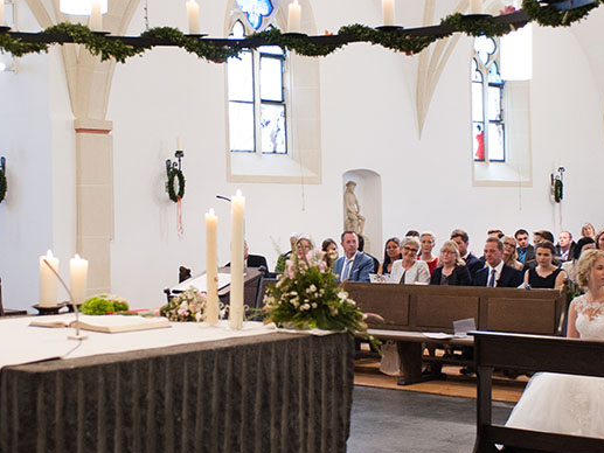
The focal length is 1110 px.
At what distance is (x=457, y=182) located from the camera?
19470mm

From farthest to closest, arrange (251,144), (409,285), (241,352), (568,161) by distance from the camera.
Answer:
(568,161)
(251,144)
(409,285)
(241,352)

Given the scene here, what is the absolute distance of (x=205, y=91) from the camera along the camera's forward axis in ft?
50.4

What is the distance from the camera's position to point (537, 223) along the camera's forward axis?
2137cm

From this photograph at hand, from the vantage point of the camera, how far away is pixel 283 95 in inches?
668

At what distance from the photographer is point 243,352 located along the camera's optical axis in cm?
367

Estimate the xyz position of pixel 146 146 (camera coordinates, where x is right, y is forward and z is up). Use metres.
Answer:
(-2.05, 14.58, 1.06)

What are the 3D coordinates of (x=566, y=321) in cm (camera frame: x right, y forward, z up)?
(166, 712, -60)

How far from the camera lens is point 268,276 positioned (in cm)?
1057

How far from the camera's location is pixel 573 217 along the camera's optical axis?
2222 cm

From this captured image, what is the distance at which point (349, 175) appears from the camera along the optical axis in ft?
58.7

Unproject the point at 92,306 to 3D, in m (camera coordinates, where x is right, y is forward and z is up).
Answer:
(-0.87, 4.58, -0.33)

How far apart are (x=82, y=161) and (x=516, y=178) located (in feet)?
32.8

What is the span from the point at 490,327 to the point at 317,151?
7.23 meters

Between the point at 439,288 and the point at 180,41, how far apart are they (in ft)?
15.4

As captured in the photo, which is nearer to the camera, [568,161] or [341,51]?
[341,51]

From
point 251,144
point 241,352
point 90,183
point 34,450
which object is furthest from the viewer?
point 251,144

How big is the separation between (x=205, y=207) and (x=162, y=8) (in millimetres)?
2779

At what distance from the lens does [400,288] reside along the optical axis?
10697 millimetres

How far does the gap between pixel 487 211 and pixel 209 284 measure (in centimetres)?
1641

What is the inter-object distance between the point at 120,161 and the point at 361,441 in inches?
303

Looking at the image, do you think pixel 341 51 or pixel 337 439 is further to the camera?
pixel 341 51

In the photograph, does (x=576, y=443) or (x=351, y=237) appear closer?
(x=576, y=443)
